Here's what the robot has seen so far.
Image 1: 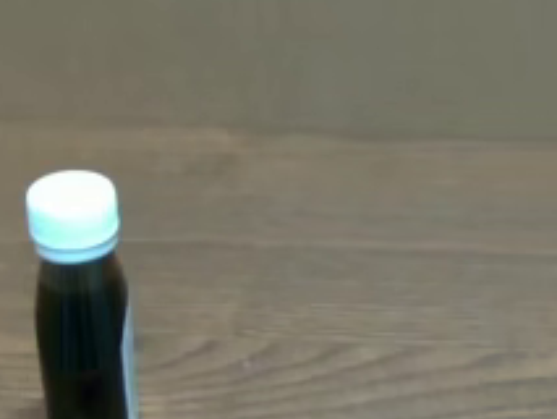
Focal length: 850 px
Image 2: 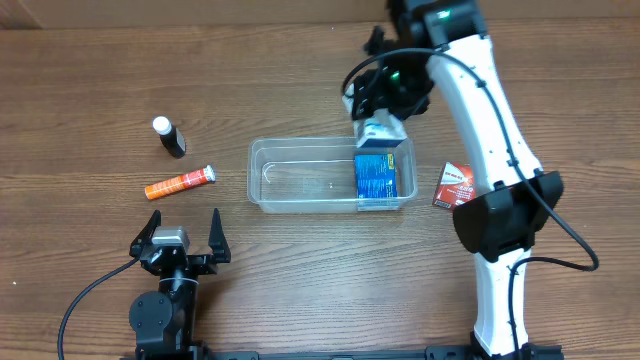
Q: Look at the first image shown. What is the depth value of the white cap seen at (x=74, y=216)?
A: 28.4 cm
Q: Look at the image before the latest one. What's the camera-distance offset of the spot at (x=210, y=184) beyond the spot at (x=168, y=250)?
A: 7.4 cm
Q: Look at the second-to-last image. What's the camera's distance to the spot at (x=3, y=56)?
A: 60.8 cm
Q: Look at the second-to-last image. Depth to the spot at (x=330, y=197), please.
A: 53.3 cm
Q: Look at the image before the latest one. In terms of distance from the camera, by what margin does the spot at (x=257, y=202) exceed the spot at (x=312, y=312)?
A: 10.2 cm
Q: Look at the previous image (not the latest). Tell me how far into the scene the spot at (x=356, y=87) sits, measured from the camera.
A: 60.5 cm
